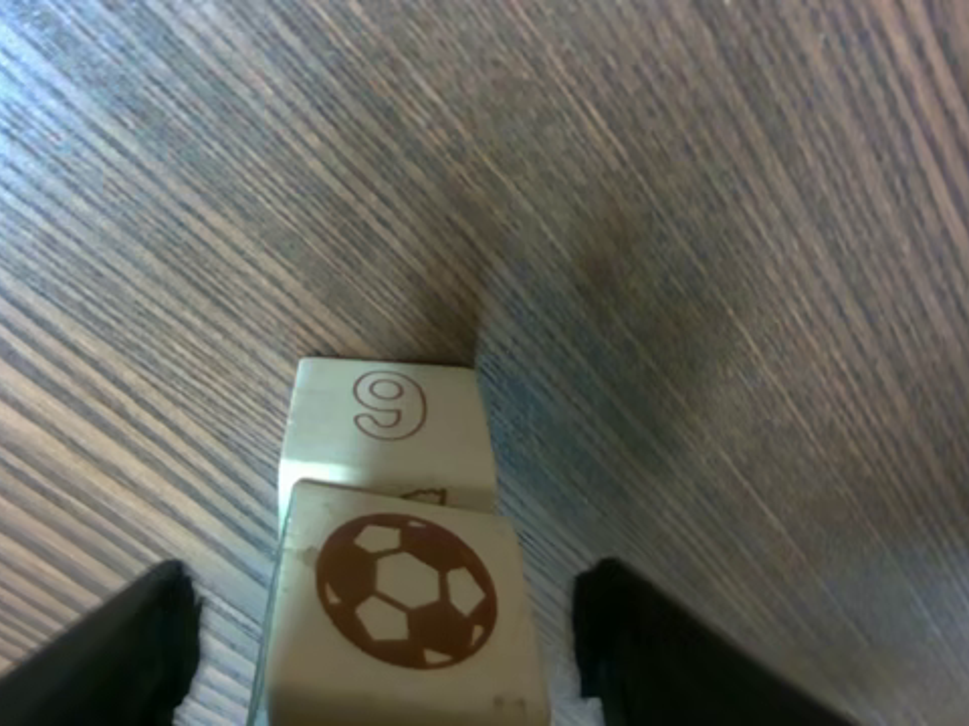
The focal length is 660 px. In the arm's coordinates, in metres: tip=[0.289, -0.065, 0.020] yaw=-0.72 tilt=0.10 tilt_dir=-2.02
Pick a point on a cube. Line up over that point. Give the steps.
Cube: pixel (400, 638)
Where the gripper would land: (385, 447)
Error right in the image ≈ 0.001 m
Error up in the image ≈ 0.020 m, after correcting for the viewing angle (in raw pixels, the point is below the landing spot)
Image right, in the arm's axes = (cos(yaw), sin(yaw)) = (cos(-0.72), sin(-0.72)) = (0.752, -0.659)
Image up, in the arm's axes = (-sin(yaw), cos(yaw)) = (0.659, 0.752)
Move = error right × image right + error up × image up = 0.001 × (0.752, -0.659) + 0.020 × (0.659, 0.752) = (0.014, 0.014) m
Goal = tip + move = (0.289, -0.065) + (0.014, 0.014) = (0.303, -0.051) m
Distance to move = √(0.014² + 0.014²) = 0.01980 m
Already lined up (within 0.02 m)? 0.01980 < 0.02, so yes
